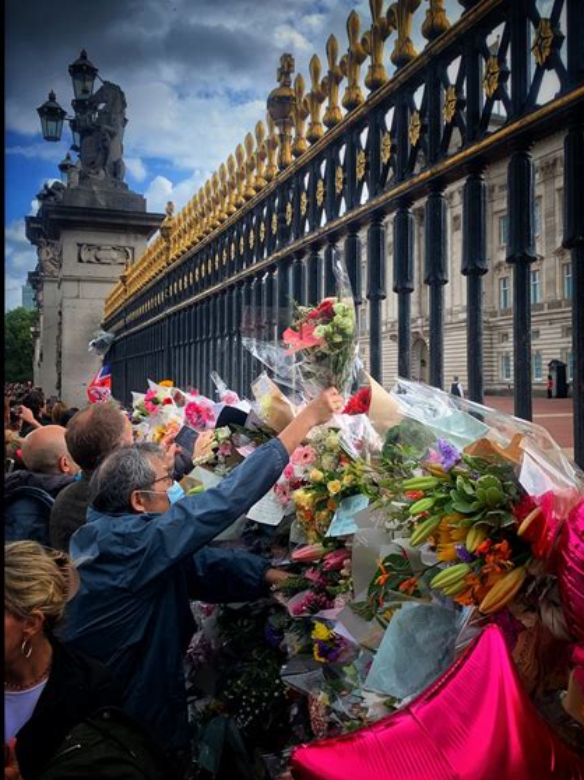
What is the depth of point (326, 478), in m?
2.092
